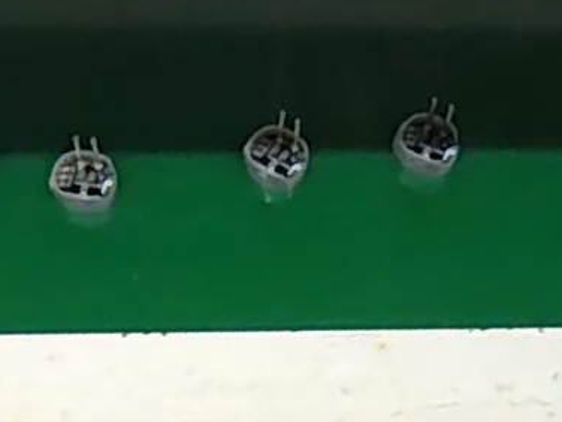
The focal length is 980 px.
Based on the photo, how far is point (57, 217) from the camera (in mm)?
457

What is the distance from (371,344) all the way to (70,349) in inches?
4.88

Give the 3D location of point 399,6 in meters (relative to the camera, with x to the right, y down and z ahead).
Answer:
(0.083, -0.142, 0.686)

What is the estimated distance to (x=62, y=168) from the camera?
0.444m

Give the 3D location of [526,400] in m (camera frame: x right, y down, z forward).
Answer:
(0.098, 0.076, 0.392)

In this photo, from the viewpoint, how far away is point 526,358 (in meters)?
0.402

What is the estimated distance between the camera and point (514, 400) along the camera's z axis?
391 mm

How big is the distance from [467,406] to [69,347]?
16.3cm

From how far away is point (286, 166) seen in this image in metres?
0.449

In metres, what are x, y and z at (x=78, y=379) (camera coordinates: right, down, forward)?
(-0.082, 0.068, 0.393)

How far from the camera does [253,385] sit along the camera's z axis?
15.50 inches

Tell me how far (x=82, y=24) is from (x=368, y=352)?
0.388m

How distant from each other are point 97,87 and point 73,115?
28 millimetres

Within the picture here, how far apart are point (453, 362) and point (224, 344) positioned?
0.094 meters

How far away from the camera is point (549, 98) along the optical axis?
851 mm

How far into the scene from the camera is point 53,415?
38.6 cm

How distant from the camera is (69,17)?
2.259 ft
